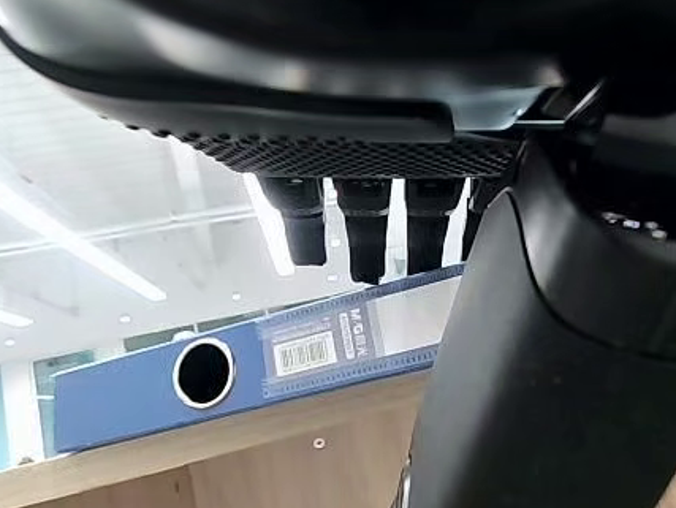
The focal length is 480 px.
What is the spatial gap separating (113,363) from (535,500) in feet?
0.665

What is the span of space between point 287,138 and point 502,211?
0.104ft

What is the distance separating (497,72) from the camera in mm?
50

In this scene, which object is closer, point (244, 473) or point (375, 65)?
point (375, 65)

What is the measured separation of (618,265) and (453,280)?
0.121m

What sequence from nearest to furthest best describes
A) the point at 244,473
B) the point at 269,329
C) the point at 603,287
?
1. the point at 603,287
2. the point at 269,329
3. the point at 244,473

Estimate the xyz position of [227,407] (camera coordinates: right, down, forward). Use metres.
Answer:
(-0.043, 0.061, 0.198)

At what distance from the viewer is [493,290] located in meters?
0.061

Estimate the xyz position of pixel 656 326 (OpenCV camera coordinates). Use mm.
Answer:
(35, 8, 48)

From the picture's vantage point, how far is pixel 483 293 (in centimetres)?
6.3

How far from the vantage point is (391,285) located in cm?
17.9

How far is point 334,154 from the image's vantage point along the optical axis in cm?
8.0

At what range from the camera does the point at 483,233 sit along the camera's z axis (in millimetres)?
66

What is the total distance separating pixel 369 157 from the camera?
8.2cm

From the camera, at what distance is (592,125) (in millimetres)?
52

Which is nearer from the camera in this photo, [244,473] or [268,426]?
[268,426]

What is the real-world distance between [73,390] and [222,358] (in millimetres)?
71

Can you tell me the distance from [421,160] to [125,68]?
0.045 m

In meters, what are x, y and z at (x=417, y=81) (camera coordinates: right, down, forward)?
(0.009, -0.019, 0.053)

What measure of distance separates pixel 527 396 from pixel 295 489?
1.606 feet

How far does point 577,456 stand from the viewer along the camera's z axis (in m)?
0.057

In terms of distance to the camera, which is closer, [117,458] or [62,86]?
[62,86]

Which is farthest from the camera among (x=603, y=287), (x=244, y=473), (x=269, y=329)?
(x=244, y=473)
